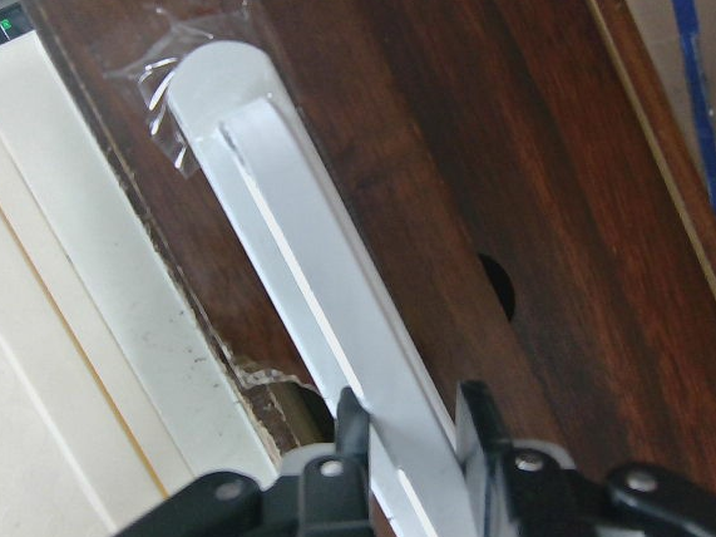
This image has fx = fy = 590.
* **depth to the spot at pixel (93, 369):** 21 cm
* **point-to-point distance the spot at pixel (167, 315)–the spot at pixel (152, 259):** 2 cm
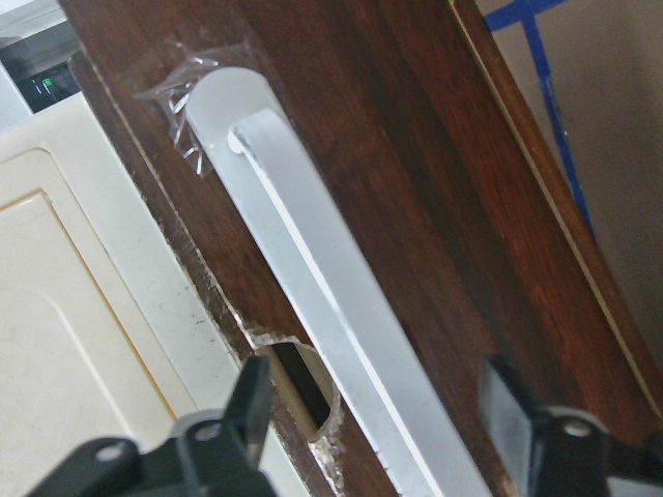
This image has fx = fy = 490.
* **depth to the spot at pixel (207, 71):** 23 cm
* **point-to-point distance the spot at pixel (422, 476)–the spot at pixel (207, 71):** 20 cm
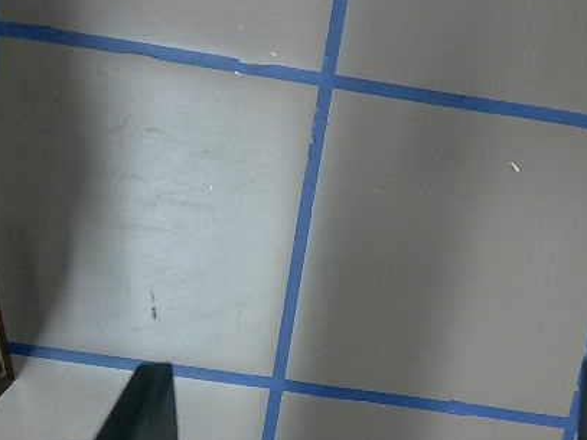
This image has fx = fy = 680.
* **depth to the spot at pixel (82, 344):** 52 cm
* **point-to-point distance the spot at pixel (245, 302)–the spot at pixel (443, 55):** 23 cm
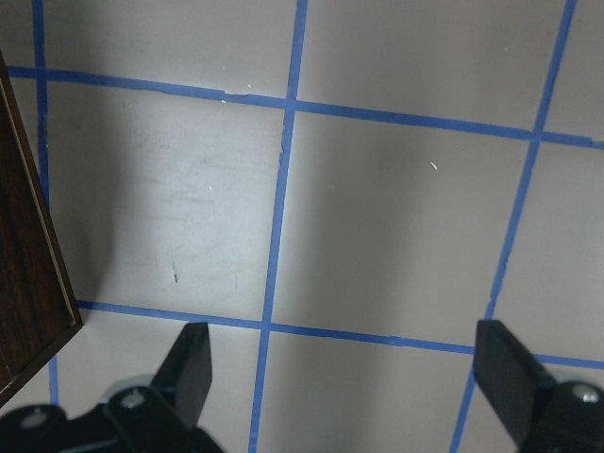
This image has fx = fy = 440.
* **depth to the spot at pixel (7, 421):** 9 cm
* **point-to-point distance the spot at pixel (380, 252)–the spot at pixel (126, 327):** 29 cm
